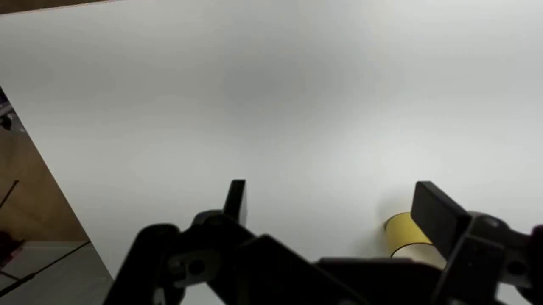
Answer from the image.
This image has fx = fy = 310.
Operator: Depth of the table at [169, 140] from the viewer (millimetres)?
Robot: 576 millimetres from the camera.
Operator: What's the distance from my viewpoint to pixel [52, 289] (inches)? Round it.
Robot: 73 inches from the camera.
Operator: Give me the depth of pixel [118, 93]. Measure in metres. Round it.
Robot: Maybe 0.54 metres.
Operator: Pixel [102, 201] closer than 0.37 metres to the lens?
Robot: No.
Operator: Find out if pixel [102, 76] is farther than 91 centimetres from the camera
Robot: No.
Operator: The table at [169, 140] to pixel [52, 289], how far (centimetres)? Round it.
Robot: Roughly 190 centimetres in a straight line.
